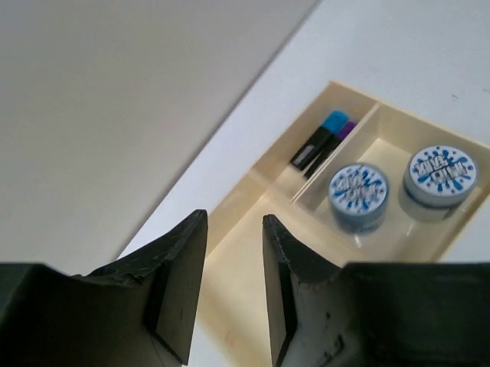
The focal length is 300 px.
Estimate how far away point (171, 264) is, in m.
0.084
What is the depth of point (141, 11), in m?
0.331
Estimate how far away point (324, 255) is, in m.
0.375
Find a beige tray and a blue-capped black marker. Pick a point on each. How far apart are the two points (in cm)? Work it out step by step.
Beige tray: pixel (387, 135), depth ≈ 40.3 cm
Blue-capped black marker: pixel (335, 121), depth ≈ 43.6 cm
Gap across the image ≈ 6.5 cm
Depth gap = 43.6 − 40.3 = 3.3 cm
Distance = √(gap across the image² + depth gap²) = √(6.5² + 3.3²) = 7.3 cm
